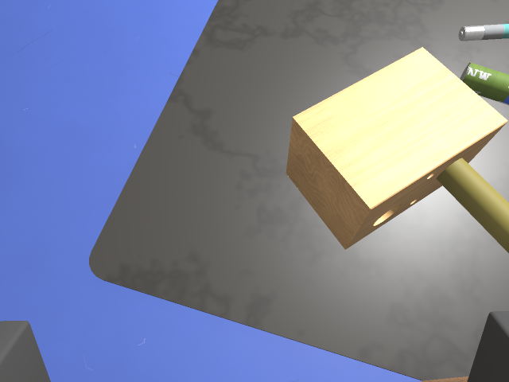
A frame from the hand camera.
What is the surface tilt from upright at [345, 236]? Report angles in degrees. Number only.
0
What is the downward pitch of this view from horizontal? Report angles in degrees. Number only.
63
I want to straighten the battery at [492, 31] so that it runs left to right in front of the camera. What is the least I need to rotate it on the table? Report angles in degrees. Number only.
4
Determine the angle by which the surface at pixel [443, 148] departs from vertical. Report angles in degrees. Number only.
90
